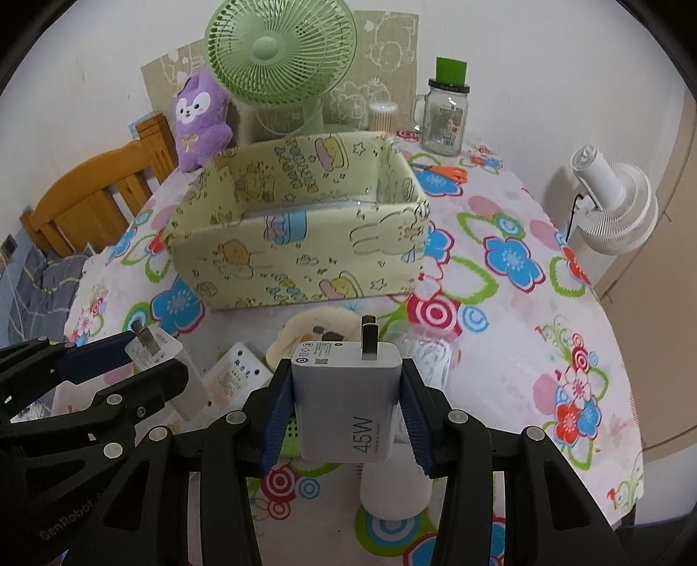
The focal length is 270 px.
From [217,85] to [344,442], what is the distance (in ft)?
1.916

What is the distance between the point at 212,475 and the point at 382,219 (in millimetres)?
159

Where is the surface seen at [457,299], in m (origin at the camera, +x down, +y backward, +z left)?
(0.001, -0.235, -0.103)

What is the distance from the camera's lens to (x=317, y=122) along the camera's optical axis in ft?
1.288

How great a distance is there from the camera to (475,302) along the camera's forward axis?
23.2cm

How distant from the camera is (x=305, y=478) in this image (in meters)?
0.155

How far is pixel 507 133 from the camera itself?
0.476 metres

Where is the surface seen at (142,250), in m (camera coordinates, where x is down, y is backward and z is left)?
(-0.072, -0.311, 0.305)

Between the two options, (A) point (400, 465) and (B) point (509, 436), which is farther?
(A) point (400, 465)

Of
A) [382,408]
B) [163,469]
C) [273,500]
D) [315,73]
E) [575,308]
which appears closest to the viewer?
[163,469]

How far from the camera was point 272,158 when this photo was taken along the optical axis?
0.847ft

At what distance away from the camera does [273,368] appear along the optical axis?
0.182 m

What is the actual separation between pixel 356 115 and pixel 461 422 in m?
0.591

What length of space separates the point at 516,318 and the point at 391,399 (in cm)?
18.3

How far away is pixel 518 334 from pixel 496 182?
0.285 metres

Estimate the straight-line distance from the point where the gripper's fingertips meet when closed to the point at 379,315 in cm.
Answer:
10.7

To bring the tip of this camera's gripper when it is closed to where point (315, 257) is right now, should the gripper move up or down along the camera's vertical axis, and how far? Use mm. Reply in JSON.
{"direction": "up", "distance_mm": 65}

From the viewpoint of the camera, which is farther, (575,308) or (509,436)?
(575,308)

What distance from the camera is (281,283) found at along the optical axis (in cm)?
20.8

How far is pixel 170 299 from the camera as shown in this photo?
25.3cm

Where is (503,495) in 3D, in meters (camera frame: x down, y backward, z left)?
(0.145, -0.132, -0.115)

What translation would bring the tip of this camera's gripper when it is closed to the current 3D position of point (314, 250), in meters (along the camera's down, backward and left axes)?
(-0.069, -0.051, 0.023)

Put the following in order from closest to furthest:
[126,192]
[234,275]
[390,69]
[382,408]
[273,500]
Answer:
[382,408], [273,500], [234,275], [390,69], [126,192]

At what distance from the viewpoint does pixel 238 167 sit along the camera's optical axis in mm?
261

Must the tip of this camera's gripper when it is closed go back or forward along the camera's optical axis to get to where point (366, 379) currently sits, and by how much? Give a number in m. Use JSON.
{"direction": "back", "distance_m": 0.025}

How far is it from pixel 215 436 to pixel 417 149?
0.513 meters

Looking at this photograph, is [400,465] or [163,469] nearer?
[163,469]
